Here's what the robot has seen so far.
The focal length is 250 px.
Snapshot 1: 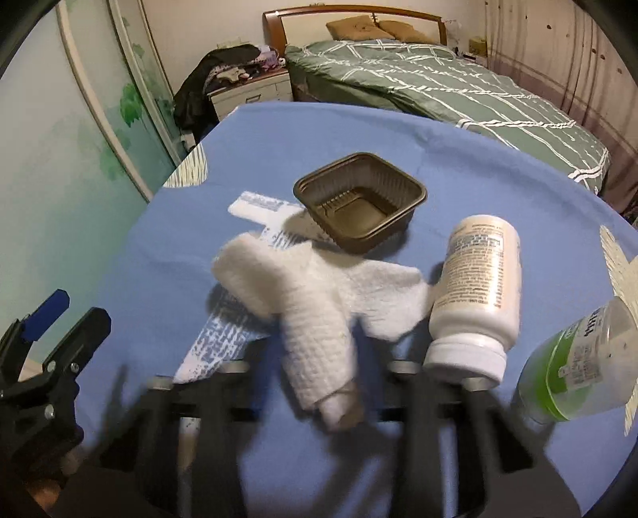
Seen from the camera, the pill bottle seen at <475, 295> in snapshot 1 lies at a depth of 8.8 centimetres.
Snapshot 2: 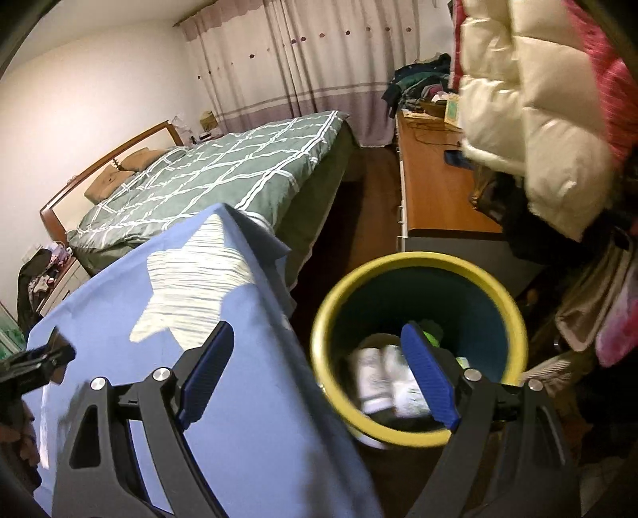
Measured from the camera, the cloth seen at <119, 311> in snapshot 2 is 26.4 centimetres away.
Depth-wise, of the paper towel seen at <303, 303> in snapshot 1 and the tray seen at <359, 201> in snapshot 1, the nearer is the paper towel.
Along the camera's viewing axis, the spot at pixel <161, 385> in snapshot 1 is 6.5 centimetres out.
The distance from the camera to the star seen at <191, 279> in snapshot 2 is 28.0 centimetres.
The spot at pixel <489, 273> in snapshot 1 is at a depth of 9.1 centimetres.
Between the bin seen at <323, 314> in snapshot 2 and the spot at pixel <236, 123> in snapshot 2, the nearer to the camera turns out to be the bin seen at <323, 314> in snapshot 2.
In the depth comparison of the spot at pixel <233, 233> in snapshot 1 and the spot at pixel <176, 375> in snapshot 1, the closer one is the spot at pixel <176, 375> in snapshot 1.
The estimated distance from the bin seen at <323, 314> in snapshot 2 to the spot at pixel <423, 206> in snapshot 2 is 47.0 centimetres.
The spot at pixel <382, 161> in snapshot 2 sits 228.4 centimetres from the camera.
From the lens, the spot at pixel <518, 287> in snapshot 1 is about 8.8 centimetres away.
